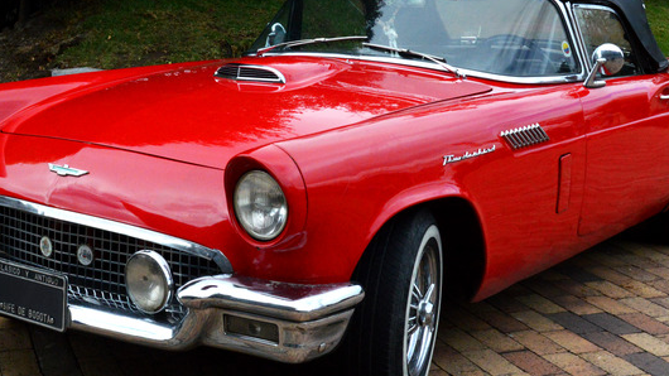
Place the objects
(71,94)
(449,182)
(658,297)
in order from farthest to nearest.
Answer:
(658,297), (71,94), (449,182)

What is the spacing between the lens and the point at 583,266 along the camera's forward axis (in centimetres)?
518

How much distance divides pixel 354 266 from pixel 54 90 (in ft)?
5.54

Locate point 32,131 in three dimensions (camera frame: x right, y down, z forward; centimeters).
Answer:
(-107, -20, 355)

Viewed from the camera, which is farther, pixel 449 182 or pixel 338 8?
pixel 338 8

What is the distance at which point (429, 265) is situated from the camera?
3.49m

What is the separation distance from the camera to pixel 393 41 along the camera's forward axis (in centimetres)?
428

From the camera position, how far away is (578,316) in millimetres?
4444

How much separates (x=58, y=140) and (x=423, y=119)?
4.08 ft

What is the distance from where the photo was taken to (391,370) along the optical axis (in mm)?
3153

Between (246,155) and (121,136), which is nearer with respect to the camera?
(246,155)

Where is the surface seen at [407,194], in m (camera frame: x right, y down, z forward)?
(0.23, 0.02, 3.13)

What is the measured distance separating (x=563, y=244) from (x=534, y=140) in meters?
0.58

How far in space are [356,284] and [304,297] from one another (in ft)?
0.71

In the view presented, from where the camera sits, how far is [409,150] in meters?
3.17

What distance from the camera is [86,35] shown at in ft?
31.3

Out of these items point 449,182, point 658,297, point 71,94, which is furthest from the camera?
point 658,297

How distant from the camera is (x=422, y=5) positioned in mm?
4292

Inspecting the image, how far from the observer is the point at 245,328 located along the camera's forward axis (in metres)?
2.92

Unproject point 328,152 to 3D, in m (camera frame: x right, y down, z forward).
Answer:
(-0.02, -0.11, 2.93)

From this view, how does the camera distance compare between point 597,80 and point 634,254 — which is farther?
point 634,254

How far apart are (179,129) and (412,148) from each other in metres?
0.79

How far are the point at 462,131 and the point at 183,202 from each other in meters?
1.00
